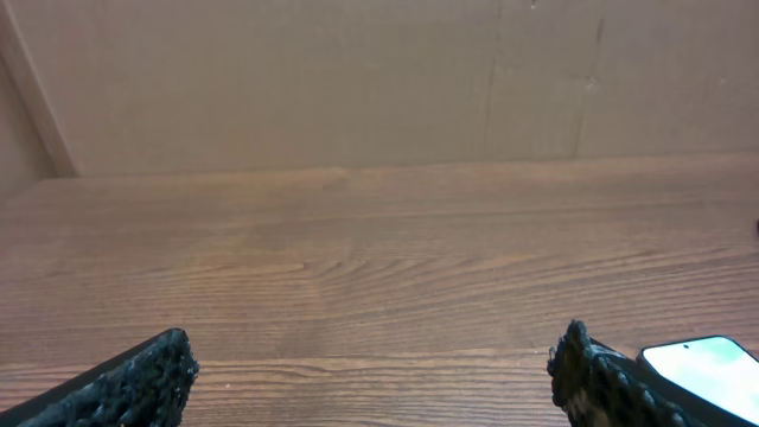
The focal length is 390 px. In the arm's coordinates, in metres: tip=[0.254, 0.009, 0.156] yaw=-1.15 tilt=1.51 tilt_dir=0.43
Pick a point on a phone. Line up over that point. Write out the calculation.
Phone: at (705, 363)
Where the gripper would land: below the picture
Error right in the picture ≈ 0.227 m
Error up in the picture ≈ 0.119 m
Picture right, in the arm's axes = (cos(yaw), sin(yaw)) = (cos(-1.15), sin(-1.15)) = (0.408, -0.913)
Picture up, in the arm's axes = (-sin(yaw), cos(yaw)) = (0.913, 0.408)
Move = error right · picture right + error up · picture up = 0.227 · (0.408, -0.913) + 0.119 · (0.913, 0.408) = (0.201, -0.159) m
New position = tip + move = (0.254, 0.009) + (0.201, -0.159) = (0.455, -0.150) m
Distance to move = √(0.201² + (-0.159)²) = 0.256 m
Lined up already (within 0.02 m)? 0.256 ≥ 0.02, so no
